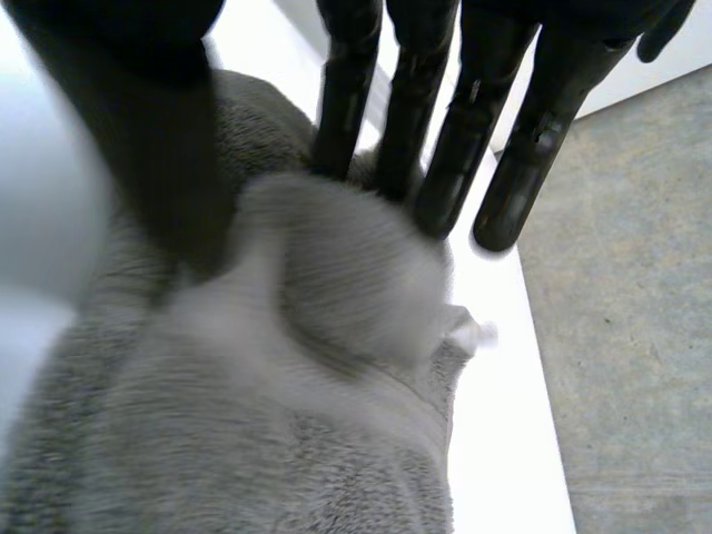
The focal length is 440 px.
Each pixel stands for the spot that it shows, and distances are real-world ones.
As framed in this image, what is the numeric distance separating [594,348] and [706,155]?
32.5 centimetres

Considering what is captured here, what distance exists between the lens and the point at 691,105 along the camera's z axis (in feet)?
2.183

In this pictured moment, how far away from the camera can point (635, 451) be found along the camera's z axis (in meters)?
0.541

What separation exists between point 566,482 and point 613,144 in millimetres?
525

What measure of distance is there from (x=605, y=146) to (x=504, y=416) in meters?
0.509

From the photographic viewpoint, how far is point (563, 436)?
59.3 cm

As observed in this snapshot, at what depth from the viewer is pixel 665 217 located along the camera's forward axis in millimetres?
625

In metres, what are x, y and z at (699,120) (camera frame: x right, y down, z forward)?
(0.520, -0.214, 0.650)

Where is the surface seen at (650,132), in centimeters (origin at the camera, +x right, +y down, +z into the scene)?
(47.1, -20.6, 68.5)

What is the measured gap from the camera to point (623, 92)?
706 millimetres

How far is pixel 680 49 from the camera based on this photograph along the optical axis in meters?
0.639

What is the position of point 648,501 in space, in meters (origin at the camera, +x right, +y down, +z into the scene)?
(0.352, 0.283, 0.517)

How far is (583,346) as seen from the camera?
24.52 inches

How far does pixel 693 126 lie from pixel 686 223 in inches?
6.37

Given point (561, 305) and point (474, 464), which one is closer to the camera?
point (474, 464)

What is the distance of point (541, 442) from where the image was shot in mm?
533

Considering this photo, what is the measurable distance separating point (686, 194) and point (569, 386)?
32.4 cm

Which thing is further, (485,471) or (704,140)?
(704,140)

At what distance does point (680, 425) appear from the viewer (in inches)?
20.73

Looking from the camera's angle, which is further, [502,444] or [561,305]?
[561,305]

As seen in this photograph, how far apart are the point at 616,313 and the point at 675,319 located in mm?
68
